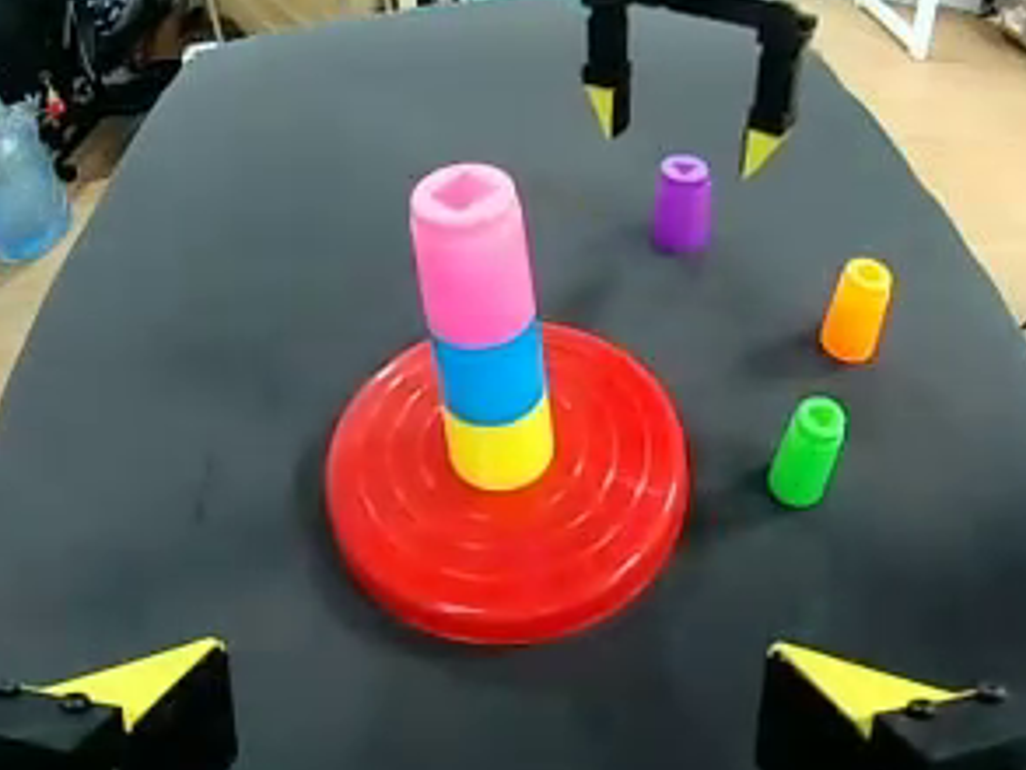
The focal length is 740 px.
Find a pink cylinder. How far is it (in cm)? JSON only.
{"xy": [470, 239], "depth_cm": 23.4}
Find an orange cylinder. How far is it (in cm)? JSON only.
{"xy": [866, 285], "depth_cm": 34.5}
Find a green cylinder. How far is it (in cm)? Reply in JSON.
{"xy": [814, 439], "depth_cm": 29.5}
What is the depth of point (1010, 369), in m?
0.37
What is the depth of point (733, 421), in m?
0.37
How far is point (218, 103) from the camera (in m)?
0.69
